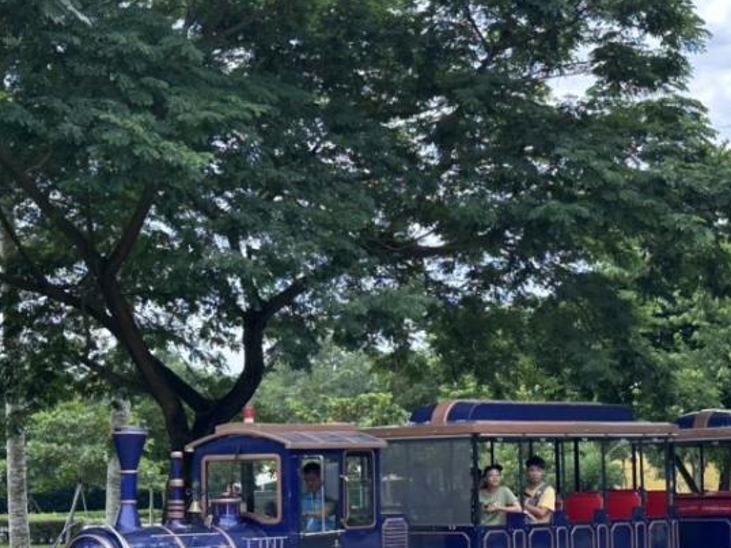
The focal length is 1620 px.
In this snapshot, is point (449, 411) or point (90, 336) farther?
point (90, 336)

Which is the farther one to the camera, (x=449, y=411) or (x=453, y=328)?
(x=453, y=328)

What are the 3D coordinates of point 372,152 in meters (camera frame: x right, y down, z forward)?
(0.10, -1.60, 21.59)

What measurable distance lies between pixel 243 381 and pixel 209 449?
6.83 metres

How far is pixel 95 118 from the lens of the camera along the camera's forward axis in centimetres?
1796

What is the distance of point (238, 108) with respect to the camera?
18898 mm

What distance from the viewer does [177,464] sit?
1721cm

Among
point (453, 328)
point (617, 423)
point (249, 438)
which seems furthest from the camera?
point (453, 328)

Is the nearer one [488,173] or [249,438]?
[249,438]

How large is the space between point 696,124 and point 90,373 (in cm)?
1048

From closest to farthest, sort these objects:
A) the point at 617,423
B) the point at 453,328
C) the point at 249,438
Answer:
the point at 249,438 < the point at 617,423 < the point at 453,328

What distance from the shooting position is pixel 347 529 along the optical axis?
17.2 meters

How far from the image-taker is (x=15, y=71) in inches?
763

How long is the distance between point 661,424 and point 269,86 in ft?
23.3

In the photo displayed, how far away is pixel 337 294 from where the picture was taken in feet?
66.2

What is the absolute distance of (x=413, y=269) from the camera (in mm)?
23925

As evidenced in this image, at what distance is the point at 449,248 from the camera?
76.5 ft

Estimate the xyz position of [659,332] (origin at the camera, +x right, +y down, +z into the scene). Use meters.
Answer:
(6.75, 1.34, 37.07)

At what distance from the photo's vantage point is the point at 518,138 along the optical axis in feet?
73.7

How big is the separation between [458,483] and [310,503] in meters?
2.92

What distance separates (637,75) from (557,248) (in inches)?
109

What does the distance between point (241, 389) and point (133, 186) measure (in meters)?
5.39

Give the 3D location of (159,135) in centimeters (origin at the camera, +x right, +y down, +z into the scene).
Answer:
(-224, -150, 1784)
